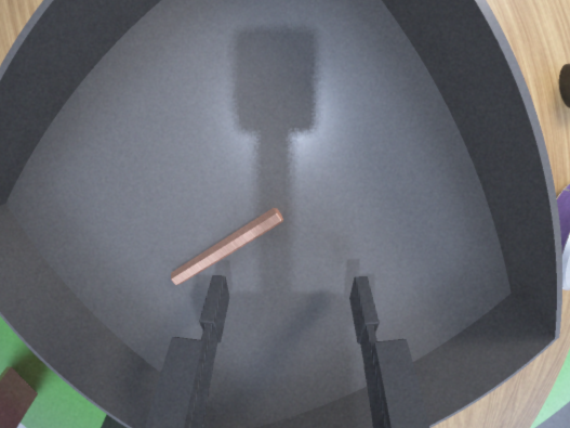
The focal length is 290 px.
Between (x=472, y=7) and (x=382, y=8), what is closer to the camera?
(x=472, y=7)

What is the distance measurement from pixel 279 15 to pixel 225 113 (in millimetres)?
54

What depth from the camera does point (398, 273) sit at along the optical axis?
162mm

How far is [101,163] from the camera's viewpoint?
0.442 ft

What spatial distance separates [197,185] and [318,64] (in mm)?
84

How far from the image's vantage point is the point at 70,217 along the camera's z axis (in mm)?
146

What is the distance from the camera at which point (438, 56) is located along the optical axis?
10.3 cm

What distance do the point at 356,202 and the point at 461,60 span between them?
0.09 meters

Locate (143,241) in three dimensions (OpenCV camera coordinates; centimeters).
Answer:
(-8.2, 1.6, 15.2)

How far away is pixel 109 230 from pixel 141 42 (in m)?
0.11

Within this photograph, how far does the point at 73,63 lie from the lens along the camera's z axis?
97 mm

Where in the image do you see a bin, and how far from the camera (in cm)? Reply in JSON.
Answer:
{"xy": [240, 127], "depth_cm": 13.0}

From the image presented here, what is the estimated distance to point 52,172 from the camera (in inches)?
5.33

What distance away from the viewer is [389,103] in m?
0.13

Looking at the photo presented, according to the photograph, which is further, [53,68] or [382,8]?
[382,8]

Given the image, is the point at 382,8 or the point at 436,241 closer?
the point at 382,8

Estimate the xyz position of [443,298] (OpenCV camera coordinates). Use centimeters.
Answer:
(10.9, 5.9, 17.1)

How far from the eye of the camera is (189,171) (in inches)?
5.42
